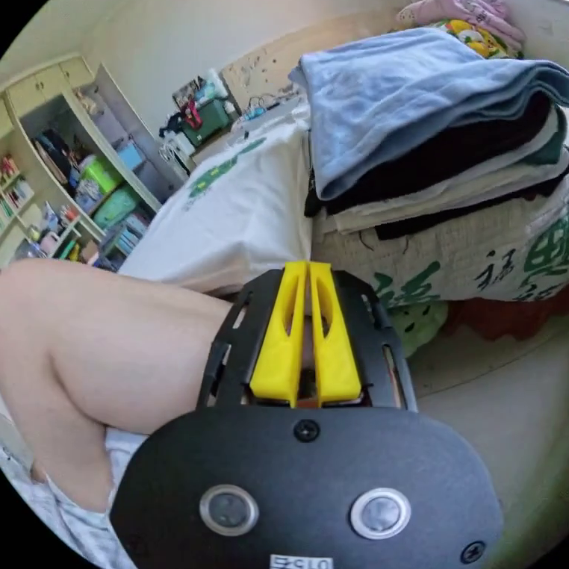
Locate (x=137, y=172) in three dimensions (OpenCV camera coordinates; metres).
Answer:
(-2.460, -1.732, 2.705)

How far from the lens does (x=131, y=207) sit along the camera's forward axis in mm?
2473

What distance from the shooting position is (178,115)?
6.435 ft

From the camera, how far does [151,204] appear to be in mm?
2538

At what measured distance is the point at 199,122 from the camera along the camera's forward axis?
2.016 m

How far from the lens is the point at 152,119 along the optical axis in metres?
2.189

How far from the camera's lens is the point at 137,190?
7.640 feet

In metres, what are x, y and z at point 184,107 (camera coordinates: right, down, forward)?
(-1.337, -2.145, 1.914)

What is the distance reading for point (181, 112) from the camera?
1.943 meters

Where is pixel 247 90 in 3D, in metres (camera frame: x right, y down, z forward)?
(-0.552, -2.391, 1.955)

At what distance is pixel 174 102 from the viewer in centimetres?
205.2

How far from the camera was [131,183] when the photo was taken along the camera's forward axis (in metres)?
2.245
